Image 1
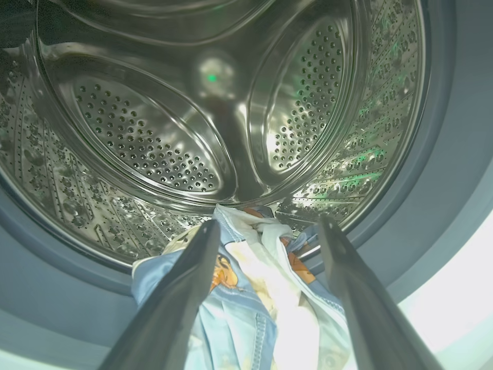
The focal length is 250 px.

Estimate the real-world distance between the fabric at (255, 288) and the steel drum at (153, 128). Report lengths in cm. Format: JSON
{"answer_cm": 35.5}

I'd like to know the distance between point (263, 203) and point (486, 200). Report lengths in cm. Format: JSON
{"answer_cm": 40.7}

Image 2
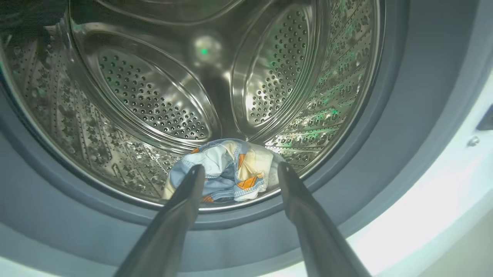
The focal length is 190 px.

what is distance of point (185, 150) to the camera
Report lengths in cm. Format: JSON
{"answer_cm": 47.5}

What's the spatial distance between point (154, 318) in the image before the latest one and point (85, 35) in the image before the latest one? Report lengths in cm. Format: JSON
{"answer_cm": 43.5}

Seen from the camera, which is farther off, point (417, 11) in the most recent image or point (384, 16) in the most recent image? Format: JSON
{"answer": "point (384, 16) in the most recent image"}

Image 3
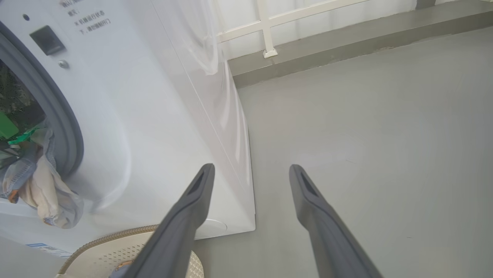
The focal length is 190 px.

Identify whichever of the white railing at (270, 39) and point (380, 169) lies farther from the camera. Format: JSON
{"answer": "white railing at (270, 39)"}

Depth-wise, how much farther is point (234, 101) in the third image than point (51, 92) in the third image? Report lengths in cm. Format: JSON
{"answer_cm": 33.7}

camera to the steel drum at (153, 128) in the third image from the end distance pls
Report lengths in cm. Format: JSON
{"answer_cm": 45.1}

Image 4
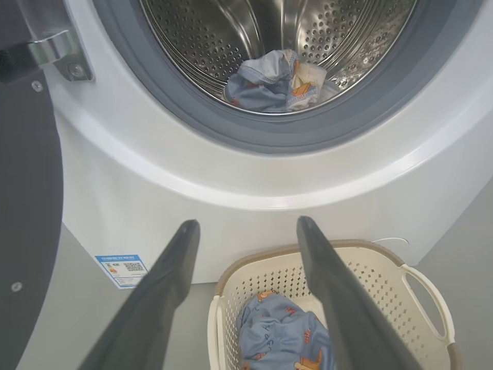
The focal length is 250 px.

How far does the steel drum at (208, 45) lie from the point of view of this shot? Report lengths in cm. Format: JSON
{"answer_cm": 54.7}

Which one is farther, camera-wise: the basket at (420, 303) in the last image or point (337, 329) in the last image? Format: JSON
{"answer": "basket at (420, 303) in the last image"}

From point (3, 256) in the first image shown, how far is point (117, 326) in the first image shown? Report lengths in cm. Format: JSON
{"answer_cm": 7.6}

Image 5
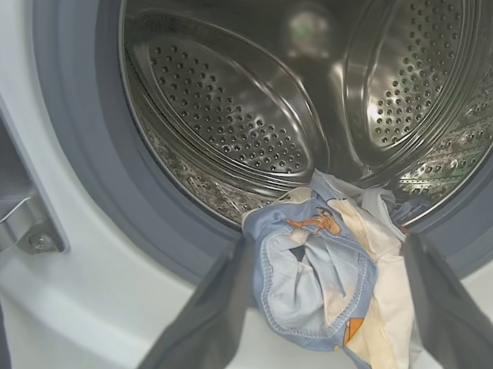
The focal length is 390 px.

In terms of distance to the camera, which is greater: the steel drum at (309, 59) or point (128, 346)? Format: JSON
{"answer": "steel drum at (309, 59)"}

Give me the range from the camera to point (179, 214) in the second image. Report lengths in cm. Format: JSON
{"answer_cm": 7.5}

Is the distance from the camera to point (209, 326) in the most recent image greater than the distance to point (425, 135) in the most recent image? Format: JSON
{"answer": false}

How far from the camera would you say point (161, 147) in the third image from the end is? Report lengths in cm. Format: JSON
{"answer_cm": 23.8}

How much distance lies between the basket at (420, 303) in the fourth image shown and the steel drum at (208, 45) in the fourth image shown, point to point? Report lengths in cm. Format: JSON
{"answer_cm": 60.6}

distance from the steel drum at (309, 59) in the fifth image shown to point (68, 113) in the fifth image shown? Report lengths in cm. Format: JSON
{"answer_cm": 39.0}

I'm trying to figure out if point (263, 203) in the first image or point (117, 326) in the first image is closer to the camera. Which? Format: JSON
{"answer": "point (117, 326) in the first image"}

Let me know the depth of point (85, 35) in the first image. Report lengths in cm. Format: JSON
{"answer_cm": 36.9}

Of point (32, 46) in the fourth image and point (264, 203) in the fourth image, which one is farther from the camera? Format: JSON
{"answer": "point (264, 203) in the fourth image"}

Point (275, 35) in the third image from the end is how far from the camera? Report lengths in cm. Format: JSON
{"answer_cm": 101.6}

